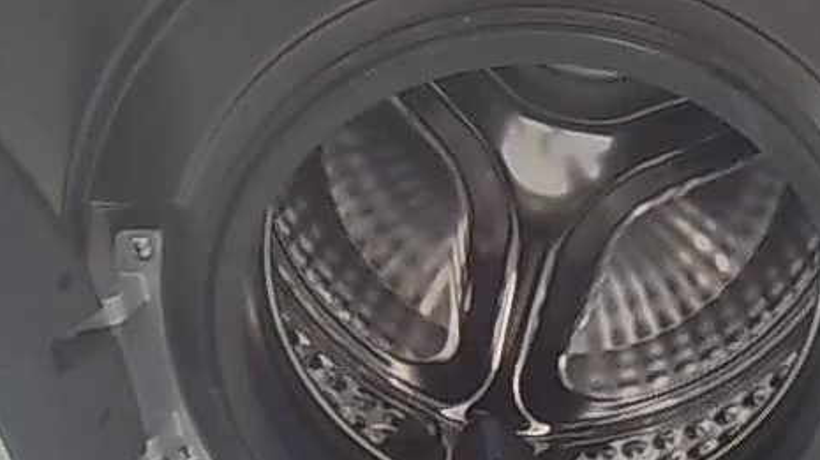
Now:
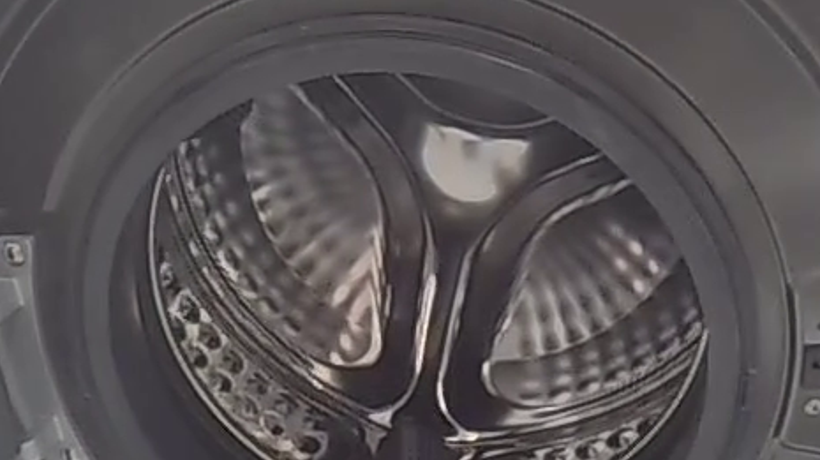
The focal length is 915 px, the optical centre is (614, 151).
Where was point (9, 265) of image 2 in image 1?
[136, 260]
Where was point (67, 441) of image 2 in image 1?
[186, 438]
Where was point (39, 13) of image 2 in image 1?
[183, 2]
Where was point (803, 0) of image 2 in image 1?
out of view
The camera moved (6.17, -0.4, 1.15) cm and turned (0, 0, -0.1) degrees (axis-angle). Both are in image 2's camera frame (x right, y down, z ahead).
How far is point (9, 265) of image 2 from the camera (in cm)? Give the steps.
Same point in image 1: (136, 260)
Lens distortion: too large to triangulate
Depth by eye ~ 37.6 cm
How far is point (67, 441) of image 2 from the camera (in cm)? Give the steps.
Same point in image 1: (186, 438)
Lens distortion: too large to triangulate
Depth by eye ~ 40.6 cm
